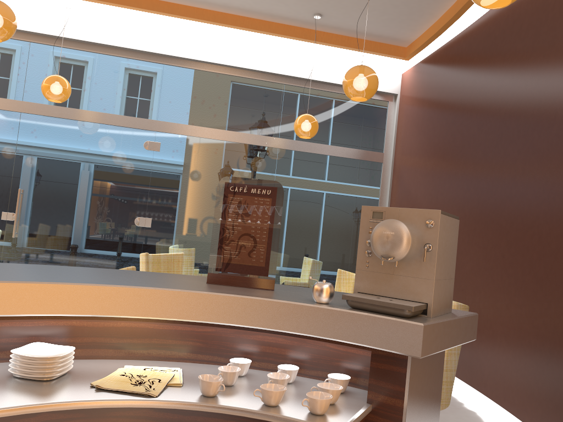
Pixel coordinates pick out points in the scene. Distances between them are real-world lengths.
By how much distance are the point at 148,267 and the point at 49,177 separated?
2397mm

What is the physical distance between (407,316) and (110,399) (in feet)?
2.86

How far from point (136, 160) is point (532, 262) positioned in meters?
4.72

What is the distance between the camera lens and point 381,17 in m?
5.77

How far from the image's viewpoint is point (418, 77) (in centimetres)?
647

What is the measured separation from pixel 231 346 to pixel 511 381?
3.05 m

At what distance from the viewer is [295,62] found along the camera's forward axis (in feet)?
22.0

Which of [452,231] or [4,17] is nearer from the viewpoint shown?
[452,231]

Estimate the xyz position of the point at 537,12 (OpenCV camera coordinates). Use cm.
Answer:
(214, -166, 408)

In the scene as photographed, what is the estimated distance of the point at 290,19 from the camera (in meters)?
6.08

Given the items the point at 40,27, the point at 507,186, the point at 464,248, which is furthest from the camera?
the point at 40,27

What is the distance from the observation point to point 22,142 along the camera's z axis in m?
6.05

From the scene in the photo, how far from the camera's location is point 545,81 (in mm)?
3854

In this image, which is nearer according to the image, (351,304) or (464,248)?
(351,304)

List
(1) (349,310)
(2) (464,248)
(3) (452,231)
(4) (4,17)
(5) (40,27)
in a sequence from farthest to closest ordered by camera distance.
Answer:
(5) (40,27) > (2) (464,248) > (4) (4,17) > (3) (452,231) > (1) (349,310)

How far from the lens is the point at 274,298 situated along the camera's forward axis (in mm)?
1599

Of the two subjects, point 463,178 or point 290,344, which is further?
point 463,178

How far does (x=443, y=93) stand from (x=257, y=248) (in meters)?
4.65

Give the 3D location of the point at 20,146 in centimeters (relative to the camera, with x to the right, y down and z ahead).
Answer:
(-324, -79, 605)

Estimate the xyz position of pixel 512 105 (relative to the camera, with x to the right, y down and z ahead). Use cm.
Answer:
(205, -94, 433)

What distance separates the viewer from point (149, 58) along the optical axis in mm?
6382

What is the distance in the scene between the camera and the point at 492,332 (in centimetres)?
425

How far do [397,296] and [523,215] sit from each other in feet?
9.44
